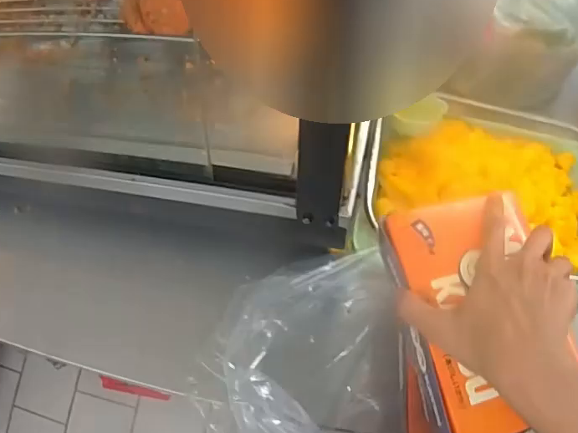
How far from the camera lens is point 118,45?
21.41 inches

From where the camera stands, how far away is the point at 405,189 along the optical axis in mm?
551

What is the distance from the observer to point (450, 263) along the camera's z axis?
13.86 inches

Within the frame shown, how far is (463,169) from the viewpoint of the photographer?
0.548 metres

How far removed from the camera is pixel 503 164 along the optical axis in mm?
542

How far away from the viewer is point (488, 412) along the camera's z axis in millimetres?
307

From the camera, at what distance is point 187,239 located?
639 millimetres

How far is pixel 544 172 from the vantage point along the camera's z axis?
543 millimetres
